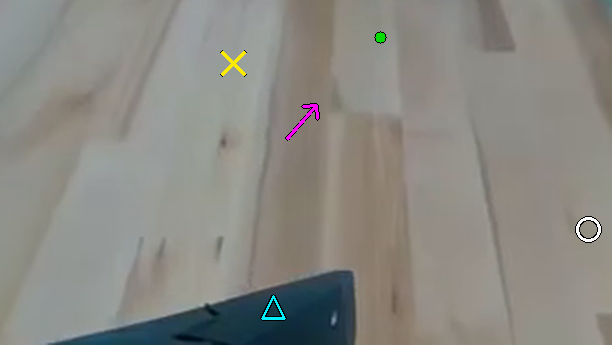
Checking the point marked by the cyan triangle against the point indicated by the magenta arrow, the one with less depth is the point marked by the cyan triangle.
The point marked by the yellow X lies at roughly 44.5cm from the camera.
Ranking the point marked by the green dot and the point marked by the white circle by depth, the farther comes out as the point marked by the green dot.
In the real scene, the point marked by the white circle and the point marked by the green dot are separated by 21.2cm, point to point.
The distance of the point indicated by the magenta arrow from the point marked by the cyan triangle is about 33.1cm.
